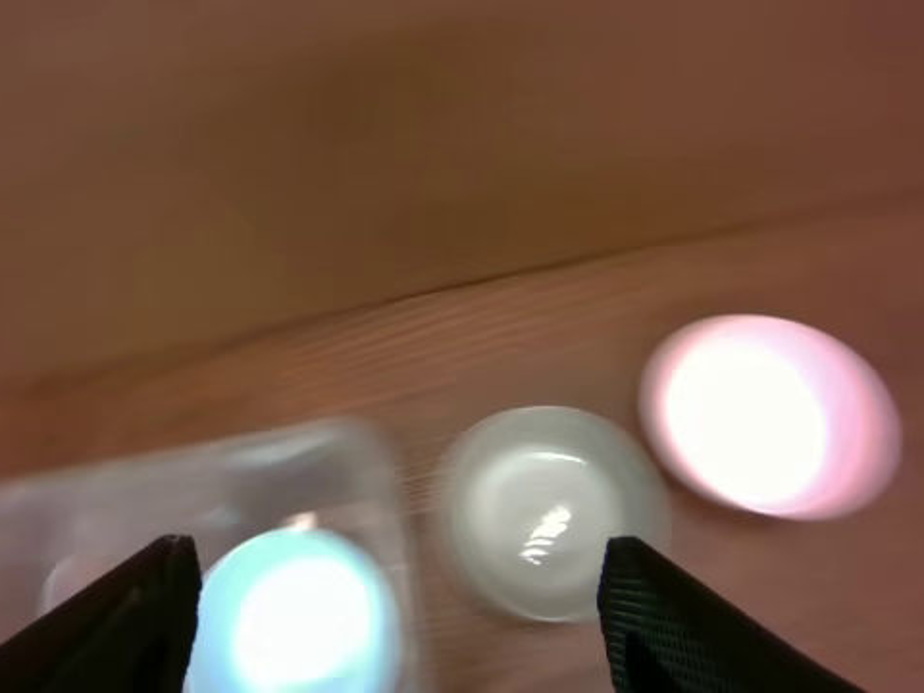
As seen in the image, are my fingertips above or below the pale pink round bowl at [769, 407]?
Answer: The fingertips appear below the pale pink round bowl at [769, 407] in the image.
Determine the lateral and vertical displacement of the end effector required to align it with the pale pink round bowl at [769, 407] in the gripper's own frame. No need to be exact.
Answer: Move 9 inches right and 5 inches down.
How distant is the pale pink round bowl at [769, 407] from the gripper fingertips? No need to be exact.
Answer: My estimate: 15 inches.
